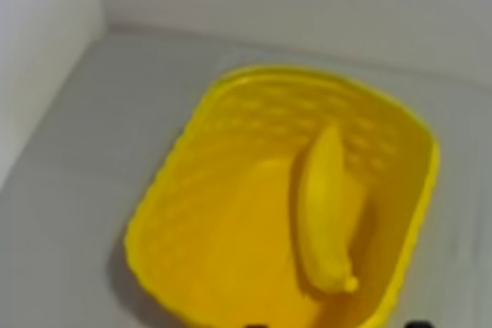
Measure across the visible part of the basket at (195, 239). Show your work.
Actual span: about 19.6 cm
Edge pixels: (159, 171), (411, 258)
Span in the image = sqrt((411 - 159)^2 + (258 - 171)^2) = 267 px
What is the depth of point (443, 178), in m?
0.584
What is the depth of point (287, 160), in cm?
56.6
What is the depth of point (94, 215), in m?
0.542
